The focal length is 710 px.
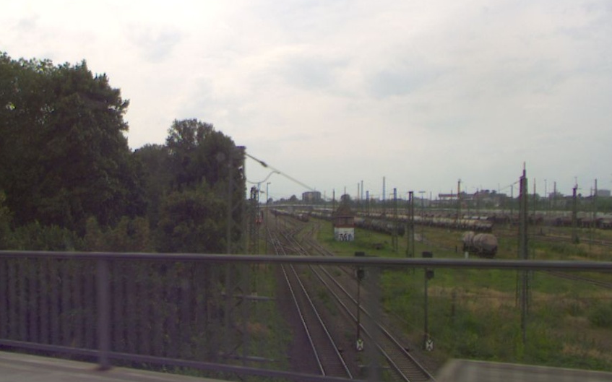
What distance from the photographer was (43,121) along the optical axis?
63.1 meters

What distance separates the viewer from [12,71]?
2205 inches

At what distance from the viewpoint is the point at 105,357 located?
23.4 meters

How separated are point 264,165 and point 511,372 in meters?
27.4

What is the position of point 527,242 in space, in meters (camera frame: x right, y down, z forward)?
(17.08, 4.08, 61.26)

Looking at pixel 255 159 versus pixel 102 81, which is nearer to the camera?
pixel 255 159

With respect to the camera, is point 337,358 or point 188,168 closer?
point 337,358

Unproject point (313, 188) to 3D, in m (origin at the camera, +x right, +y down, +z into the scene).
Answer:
(0.13, -0.04, 17.31)

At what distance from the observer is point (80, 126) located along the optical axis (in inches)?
2086

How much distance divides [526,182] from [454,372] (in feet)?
72.7

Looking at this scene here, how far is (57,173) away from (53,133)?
13.7 ft

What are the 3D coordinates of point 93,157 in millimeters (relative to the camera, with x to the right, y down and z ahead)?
(-16769, -2564, 54218)

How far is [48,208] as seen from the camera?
5109 centimetres

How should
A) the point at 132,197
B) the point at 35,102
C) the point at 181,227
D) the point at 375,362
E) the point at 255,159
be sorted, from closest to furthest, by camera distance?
the point at 255,159 < the point at 181,227 < the point at 375,362 < the point at 35,102 < the point at 132,197

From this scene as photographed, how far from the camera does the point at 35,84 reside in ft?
197

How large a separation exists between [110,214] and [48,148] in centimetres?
749

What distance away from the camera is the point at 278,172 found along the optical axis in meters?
17.1

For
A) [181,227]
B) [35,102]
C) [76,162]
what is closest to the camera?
[181,227]

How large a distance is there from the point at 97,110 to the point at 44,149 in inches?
218

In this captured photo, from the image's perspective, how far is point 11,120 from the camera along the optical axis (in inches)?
2313

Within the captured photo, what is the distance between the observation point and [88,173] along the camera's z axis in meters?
53.2

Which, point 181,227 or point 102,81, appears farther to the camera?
point 102,81

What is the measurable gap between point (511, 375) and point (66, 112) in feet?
118
